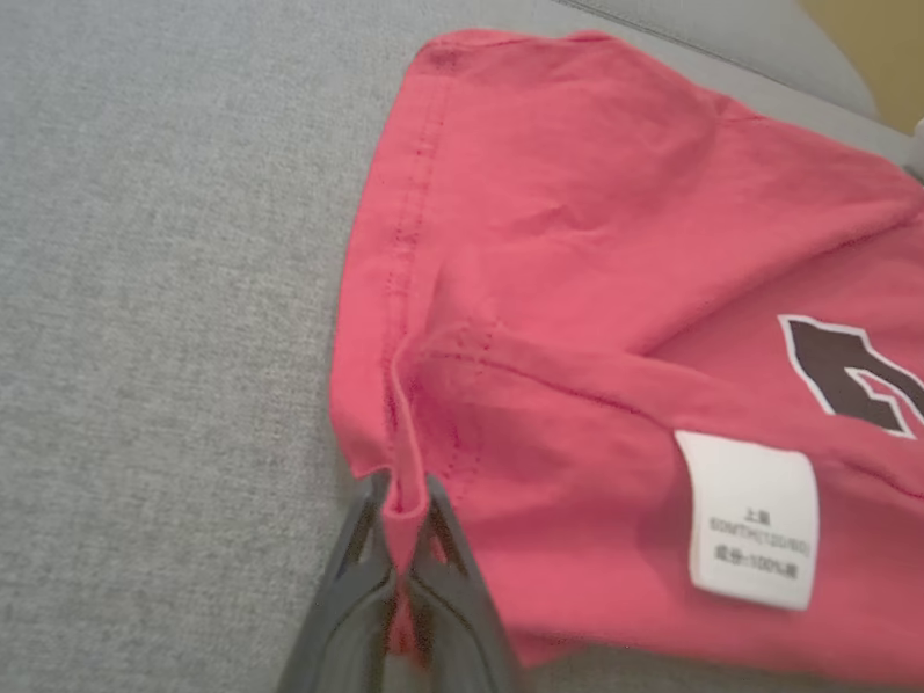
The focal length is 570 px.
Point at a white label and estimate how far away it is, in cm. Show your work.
Location: (756, 519)
Endpoints: (692, 512), (818, 533)
Size in pixels = √((818 − 692)² + (533 − 512)²) = 128 px
Actual size ≈ 2.3 cm
Depth = focal length × actual size / size in pixels = 570 × 2.3 / 128 = 10.2 cm
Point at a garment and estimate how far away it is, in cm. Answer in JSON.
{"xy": [644, 270], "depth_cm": 15.5}
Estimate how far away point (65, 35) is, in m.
0.179
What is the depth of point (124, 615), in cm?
9.8
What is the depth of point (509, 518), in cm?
10.0
